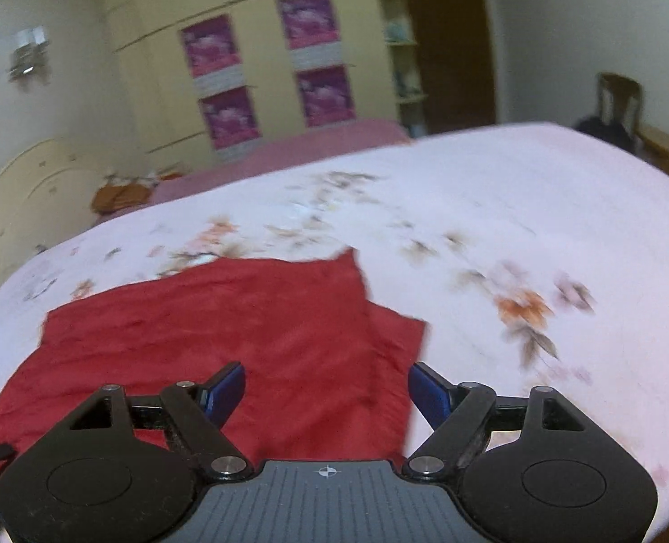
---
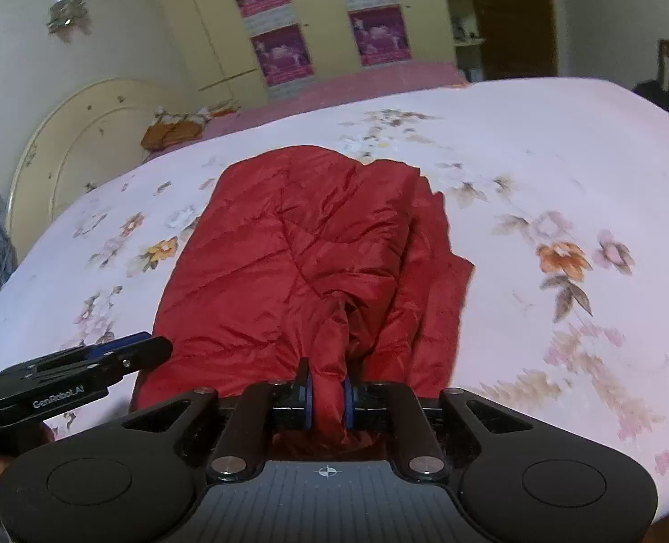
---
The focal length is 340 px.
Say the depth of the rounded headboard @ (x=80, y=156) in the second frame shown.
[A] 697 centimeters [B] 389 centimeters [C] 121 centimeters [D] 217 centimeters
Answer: C
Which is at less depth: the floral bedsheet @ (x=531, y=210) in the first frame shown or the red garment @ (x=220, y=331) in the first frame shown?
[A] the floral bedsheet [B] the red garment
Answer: B
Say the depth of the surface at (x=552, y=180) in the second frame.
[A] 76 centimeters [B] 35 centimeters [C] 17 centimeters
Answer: B
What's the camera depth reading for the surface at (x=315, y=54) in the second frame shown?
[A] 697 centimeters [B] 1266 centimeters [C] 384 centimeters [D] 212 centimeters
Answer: D
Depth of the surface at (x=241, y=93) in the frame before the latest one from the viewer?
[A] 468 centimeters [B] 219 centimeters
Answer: B
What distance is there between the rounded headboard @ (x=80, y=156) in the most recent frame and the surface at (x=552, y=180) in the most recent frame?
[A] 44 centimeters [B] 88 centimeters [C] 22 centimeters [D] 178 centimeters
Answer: D
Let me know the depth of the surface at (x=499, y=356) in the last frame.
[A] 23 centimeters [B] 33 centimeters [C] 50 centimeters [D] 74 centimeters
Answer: A
